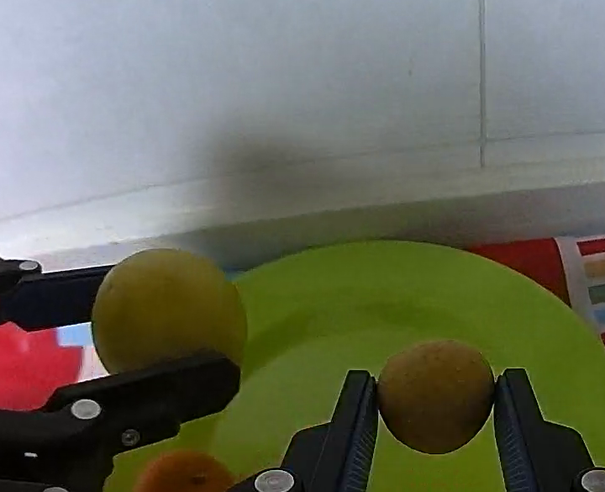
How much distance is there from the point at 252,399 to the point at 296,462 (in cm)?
14.7

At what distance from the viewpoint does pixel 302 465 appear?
83mm

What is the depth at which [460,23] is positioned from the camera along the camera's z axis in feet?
0.643

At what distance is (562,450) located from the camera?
0.075m

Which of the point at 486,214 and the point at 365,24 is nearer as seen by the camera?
the point at 365,24

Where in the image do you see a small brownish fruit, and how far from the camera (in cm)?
[436, 394], 10.1 cm

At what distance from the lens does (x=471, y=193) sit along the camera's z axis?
0.780ft

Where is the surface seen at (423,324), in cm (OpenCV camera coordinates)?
(5.5, 3.6, 22.9)

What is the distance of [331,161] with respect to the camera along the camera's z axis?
0.821 feet

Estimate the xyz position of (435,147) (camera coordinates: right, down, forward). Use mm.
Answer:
(63, -48, 240)

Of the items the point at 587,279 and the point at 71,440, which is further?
the point at 587,279

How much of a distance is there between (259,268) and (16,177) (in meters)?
0.159

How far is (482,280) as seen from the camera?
0.226 m

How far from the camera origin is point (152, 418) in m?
0.122

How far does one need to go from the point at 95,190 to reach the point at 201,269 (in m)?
0.148

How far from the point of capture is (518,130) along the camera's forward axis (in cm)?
22.8

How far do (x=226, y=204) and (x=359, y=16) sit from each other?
116 millimetres

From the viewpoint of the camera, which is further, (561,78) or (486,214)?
(486,214)
